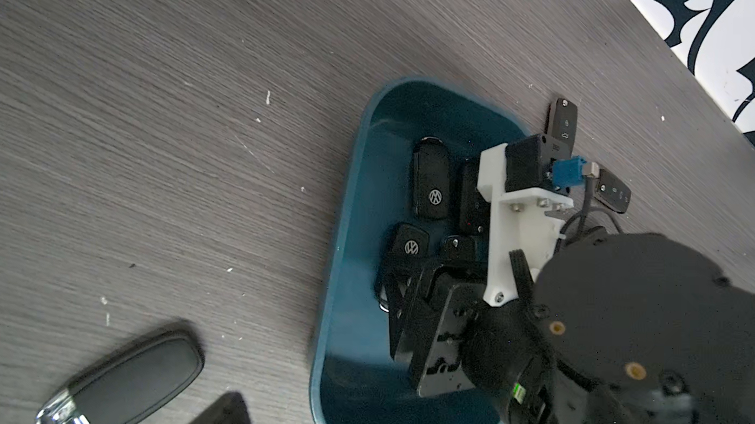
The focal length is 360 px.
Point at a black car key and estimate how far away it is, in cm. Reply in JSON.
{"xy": [125, 388], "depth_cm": 21.1}
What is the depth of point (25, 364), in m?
0.202
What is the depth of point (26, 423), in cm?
20.1
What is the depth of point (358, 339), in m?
0.288
